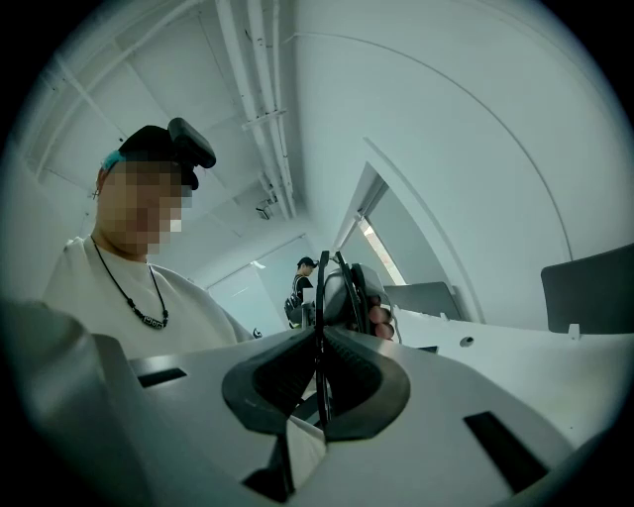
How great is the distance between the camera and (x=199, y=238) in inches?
98.02

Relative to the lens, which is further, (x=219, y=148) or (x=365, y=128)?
(x=219, y=148)

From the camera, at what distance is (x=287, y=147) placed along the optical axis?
1.574 metres

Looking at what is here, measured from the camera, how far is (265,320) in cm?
233.1

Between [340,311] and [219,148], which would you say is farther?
[219,148]

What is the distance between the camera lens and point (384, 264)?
58.92 inches

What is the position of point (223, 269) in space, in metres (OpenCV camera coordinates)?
(-1.733, 0.308, 2.447)

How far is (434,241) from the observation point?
2.036 ft

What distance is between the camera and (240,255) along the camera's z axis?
8.242 feet

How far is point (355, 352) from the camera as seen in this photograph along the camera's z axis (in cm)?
7.1

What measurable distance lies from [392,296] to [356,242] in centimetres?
90.2

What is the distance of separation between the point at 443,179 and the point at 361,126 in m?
0.551

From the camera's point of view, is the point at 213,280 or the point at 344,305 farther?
the point at 213,280

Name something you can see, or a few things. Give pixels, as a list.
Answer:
- glasses (344,301)

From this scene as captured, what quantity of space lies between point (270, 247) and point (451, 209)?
250.9cm

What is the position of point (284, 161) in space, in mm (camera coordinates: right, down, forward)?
(-405, -1090, 1605)

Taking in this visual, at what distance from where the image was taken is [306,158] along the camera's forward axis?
5.361 feet

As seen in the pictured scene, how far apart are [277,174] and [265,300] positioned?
77.33 inches
